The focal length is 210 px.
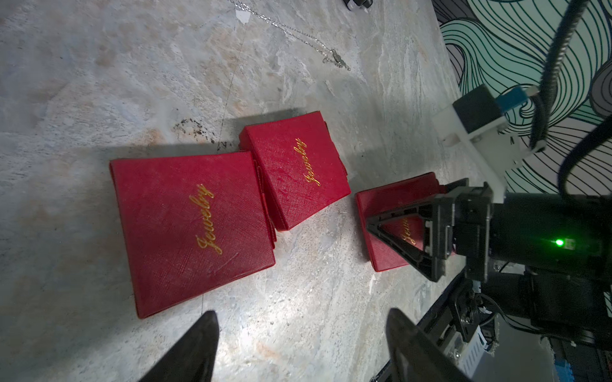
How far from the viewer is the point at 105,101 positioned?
153 millimetres

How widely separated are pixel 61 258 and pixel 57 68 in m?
0.117

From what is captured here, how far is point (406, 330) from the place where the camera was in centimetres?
7.8

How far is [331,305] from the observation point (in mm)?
224

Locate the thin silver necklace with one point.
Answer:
(291, 29)

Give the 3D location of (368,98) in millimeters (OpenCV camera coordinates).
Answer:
(101, -135, 323)

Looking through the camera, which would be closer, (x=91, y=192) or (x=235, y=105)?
(x=91, y=192)

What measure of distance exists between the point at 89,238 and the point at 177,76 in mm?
132

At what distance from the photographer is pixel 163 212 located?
0.129 m

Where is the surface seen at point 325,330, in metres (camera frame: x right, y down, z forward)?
(0.024, 0.128, 0.216)

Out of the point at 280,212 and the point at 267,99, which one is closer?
the point at 280,212

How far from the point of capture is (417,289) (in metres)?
0.306

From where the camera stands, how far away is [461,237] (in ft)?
0.591

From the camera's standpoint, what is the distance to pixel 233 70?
8.31 inches

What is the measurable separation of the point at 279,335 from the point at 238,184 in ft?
0.430

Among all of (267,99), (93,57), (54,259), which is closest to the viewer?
(54,259)

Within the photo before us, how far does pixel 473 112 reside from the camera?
0.182 meters

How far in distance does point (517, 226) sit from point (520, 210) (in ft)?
0.046
